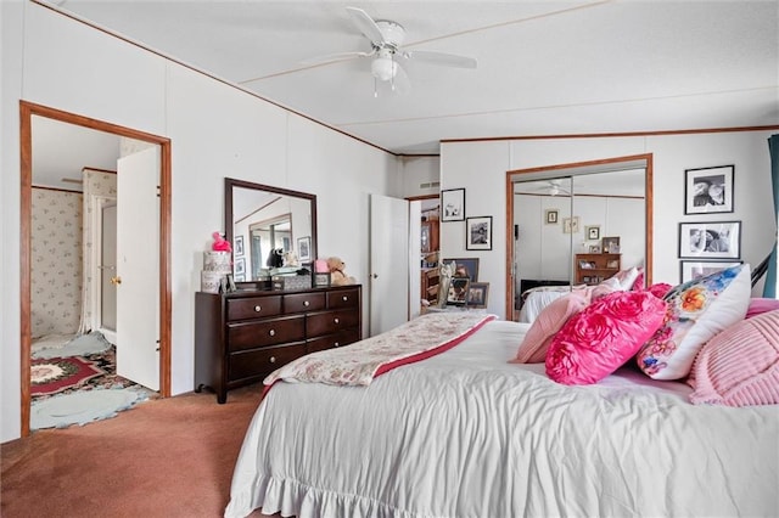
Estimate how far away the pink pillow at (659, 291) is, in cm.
193.8
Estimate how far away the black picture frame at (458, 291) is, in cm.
499.2
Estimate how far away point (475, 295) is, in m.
4.89
